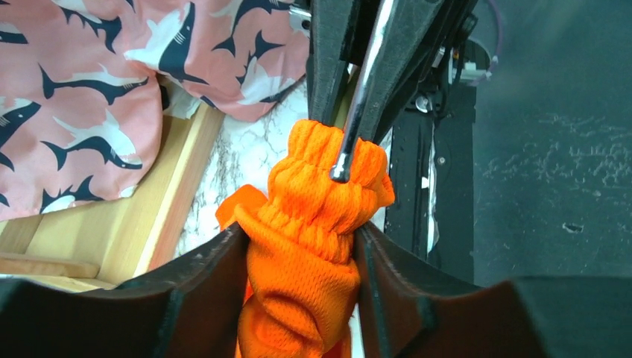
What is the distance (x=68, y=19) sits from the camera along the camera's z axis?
0.38m

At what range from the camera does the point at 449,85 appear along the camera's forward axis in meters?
0.52

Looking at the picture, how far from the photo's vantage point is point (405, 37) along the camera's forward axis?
0.352ft

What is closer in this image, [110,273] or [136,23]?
[136,23]

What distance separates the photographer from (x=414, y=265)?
8.9 centimetres

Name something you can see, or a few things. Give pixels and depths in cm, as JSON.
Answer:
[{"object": "shorts", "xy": [320, 186], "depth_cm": 11.1}]

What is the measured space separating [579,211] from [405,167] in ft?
0.81

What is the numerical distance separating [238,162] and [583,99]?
549 mm

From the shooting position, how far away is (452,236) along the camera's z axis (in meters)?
0.45

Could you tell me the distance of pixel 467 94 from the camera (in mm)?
514

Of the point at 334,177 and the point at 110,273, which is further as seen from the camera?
the point at 110,273

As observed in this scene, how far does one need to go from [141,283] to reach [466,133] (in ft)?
1.67

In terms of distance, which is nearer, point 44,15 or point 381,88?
point 381,88

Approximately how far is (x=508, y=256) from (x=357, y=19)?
43.7 cm

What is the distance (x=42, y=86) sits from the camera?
0.41 metres

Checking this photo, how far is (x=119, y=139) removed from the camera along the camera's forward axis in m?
0.46

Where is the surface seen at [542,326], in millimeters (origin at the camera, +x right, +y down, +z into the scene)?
(22, 14, 31)

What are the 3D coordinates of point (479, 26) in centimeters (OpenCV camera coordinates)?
(27.9, -27.1, 55.4)
